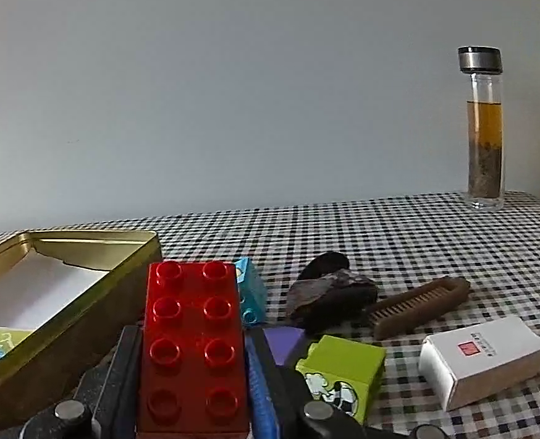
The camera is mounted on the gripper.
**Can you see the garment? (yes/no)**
no

**Does the camera see the surface at (202, 357) from a shorter distance than the surface at (377, 421)? (yes/no)**
yes

**How far off is the surface at (475, 15) from whoever took this picture? Use cm. Just the number.**
44.7

**Estimate the depth separation of the gold tin located at (36, 370) relative to the surface at (266, 370). Use cm. Just the number. Write "skip" for anything that's not in the picture.**
7.8

